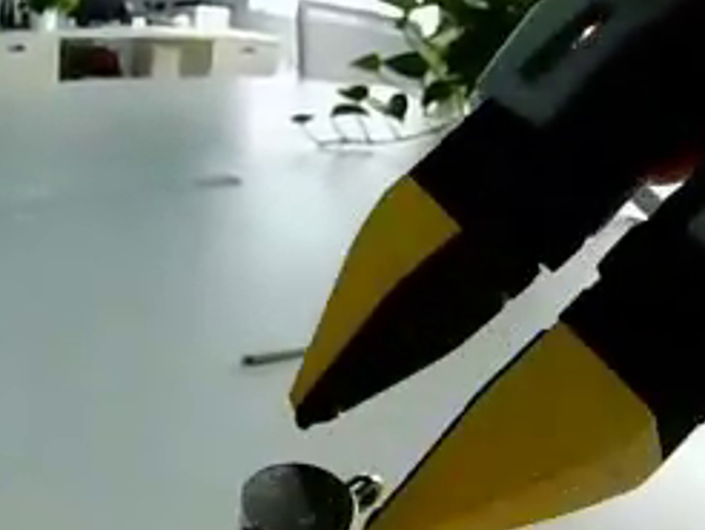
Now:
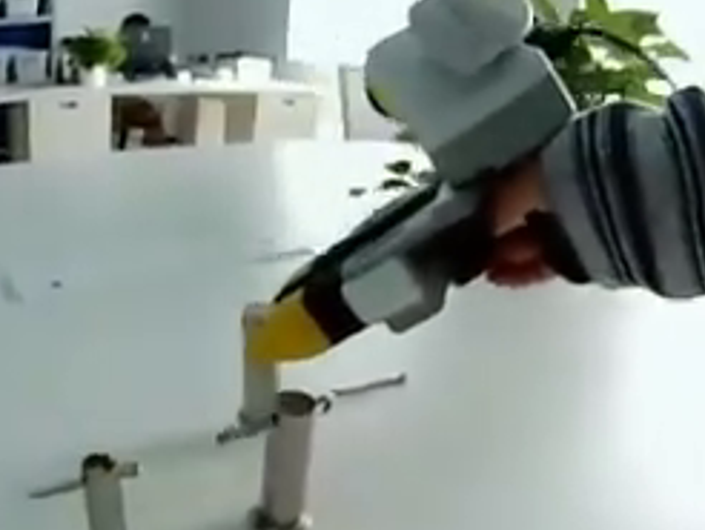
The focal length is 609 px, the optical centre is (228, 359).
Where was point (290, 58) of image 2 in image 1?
[251, 8]
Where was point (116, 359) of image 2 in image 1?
out of view
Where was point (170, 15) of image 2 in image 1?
out of view
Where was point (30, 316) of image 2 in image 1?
out of view
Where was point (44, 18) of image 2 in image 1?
out of view
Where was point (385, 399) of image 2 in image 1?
hidden
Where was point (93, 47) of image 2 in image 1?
out of view
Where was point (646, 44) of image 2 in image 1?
out of view
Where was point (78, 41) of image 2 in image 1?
out of view
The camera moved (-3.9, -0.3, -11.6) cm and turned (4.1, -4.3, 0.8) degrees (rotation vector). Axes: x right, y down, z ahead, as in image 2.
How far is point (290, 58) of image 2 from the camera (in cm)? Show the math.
Same point in image 1: (251, 8)
Lens distortion: too large to triangulate
Depth ≈ 419.7 cm
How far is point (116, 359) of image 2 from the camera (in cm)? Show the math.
Same point in image 1: out of view, so can't triangulate
Depth ≈ 39.0 cm
